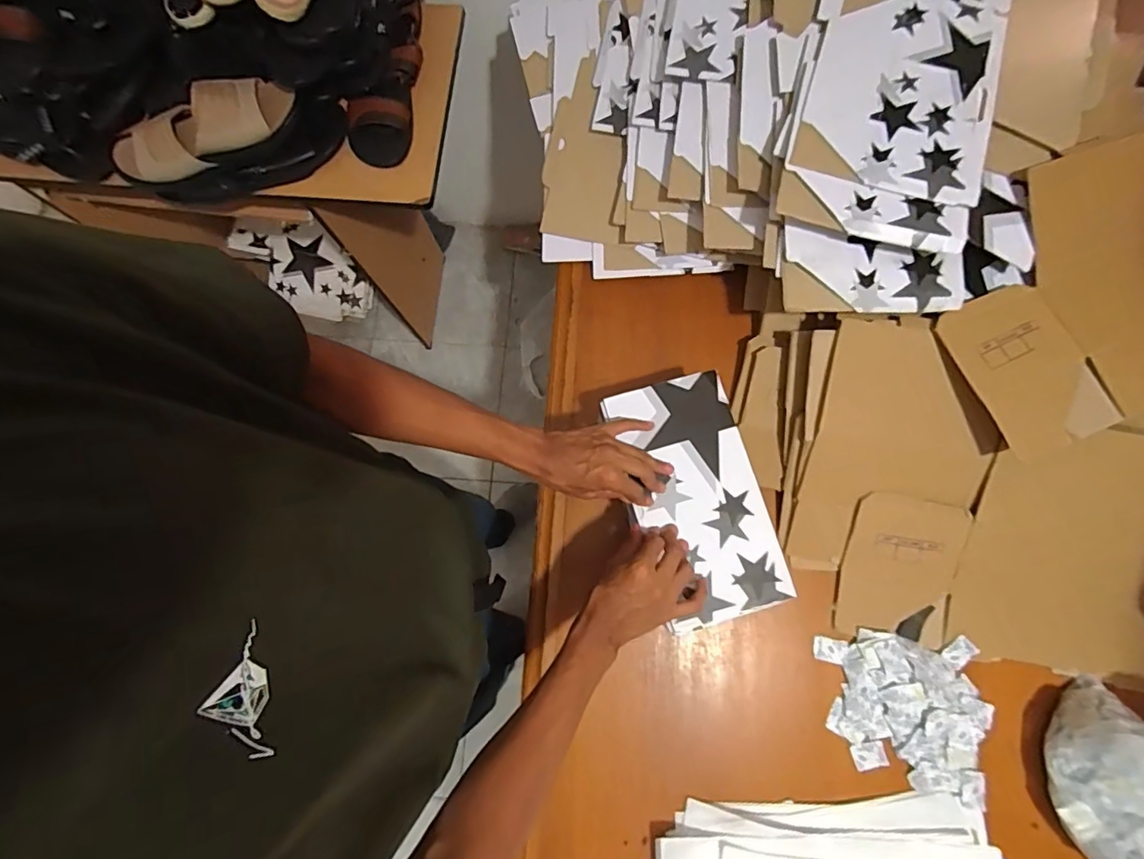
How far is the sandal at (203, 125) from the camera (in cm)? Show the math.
Edges: (121, 174), (293, 92)
Physical size ≈ 29.0 cm
Size in pixels = √((293 − 121)² + (174 − 92)²) = 191 px
Focal length ≈ 520 px
Distance from the camera = focal length × physical size ÷ size in pixels = 520 × 29.0 ÷ 191 = 79.0 cm
